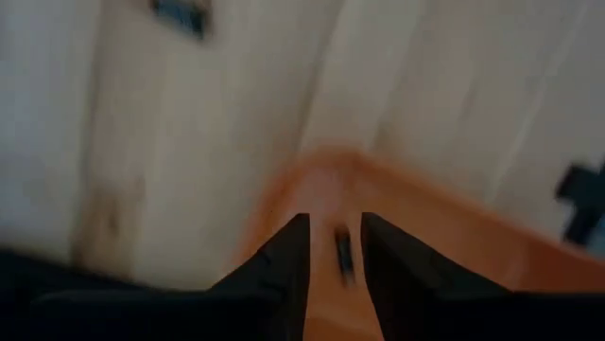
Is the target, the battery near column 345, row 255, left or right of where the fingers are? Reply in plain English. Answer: Relative to my fingers, the battery near column 345, row 255 is on my right.
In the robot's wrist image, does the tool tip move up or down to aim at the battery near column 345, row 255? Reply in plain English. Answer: The gripper, to aim squarely at the battery near column 345, row 255, must move in the image down.
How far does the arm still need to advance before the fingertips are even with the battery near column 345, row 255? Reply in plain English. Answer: Ignoring sideways offset, the battery near column 345, row 255 is ahead of the fingertips along the approach axis by 0.092 m.
